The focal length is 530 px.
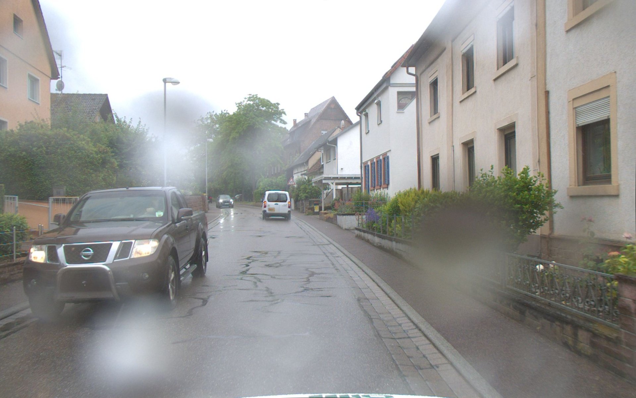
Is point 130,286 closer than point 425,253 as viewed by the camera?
Yes

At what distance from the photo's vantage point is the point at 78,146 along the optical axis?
1799 centimetres

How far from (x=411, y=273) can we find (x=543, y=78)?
4.29 m

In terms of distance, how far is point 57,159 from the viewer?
17120 mm

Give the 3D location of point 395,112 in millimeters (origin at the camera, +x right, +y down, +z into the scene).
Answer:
(3604, -3990, 26843)

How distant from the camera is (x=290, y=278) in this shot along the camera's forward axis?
1032 cm

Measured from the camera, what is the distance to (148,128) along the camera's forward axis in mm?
28782

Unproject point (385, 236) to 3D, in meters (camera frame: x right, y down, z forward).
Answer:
(1.67, 1.05, 14.44)

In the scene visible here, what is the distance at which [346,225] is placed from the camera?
24.6 metres

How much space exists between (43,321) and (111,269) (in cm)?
94

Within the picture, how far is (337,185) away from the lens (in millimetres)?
40864

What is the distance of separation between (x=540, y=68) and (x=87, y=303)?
28.5 feet

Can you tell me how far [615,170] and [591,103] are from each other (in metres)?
1.27

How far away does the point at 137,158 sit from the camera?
2569 cm

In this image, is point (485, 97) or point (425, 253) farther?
point (485, 97)

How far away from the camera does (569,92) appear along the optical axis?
29.8ft

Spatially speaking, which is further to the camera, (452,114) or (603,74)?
(452,114)

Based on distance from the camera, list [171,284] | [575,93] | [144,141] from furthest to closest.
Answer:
[144,141], [575,93], [171,284]

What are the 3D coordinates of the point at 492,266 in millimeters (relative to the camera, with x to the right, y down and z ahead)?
(2805, 1108, 8865)

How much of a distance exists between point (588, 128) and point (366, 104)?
23.8 metres

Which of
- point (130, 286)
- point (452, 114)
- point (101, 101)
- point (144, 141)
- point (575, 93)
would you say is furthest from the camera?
point (101, 101)

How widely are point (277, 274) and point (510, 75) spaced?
6484 mm

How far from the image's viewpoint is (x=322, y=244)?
59.3 feet
